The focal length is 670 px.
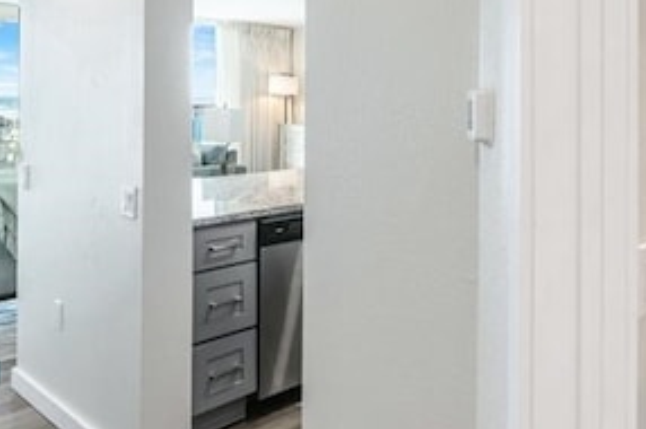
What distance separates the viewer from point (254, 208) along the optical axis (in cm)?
298

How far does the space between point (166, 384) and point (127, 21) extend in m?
1.25

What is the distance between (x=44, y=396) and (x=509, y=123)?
2.90m

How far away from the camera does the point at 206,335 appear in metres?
2.85

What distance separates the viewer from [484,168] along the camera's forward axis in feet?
2.78

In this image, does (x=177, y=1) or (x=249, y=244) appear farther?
(x=249, y=244)

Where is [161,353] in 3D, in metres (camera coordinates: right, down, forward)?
(-0.52, 0.46, 2.48)

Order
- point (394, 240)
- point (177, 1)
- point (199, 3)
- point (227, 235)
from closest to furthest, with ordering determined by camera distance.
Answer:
point (394, 240)
point (177, 1)
point (227, 235)
point (199, 3)

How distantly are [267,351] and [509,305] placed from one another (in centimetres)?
243

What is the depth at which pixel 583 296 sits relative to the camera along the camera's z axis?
70 centimetres

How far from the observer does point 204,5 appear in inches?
276

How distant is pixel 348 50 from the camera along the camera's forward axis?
4.96 feet

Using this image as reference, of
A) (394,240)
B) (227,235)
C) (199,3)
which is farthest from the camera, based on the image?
(199,3)

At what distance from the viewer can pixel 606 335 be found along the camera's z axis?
711 mm

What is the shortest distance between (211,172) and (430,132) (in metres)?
5.96

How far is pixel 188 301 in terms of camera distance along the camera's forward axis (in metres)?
2.56

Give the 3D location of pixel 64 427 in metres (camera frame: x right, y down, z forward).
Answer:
(-0.98, 0.81, 2.97)

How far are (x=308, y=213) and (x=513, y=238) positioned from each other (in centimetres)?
98

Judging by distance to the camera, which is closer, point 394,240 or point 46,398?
point 394,240

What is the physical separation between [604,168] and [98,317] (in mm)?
2291

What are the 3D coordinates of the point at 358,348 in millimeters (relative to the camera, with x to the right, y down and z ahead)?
(89, 296, 1569)

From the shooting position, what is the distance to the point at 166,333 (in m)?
2.49

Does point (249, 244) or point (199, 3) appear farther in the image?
point (199, 3)
